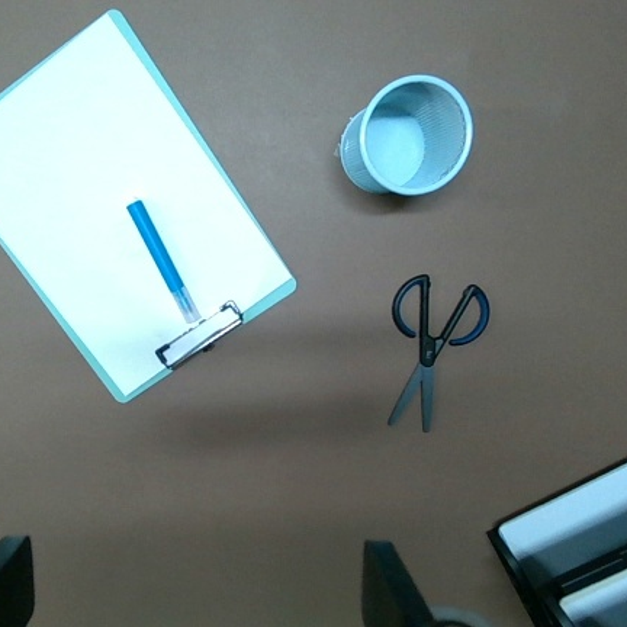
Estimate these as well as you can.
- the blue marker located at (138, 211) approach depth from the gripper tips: 389 millimeters
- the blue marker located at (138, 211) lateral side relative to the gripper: Left
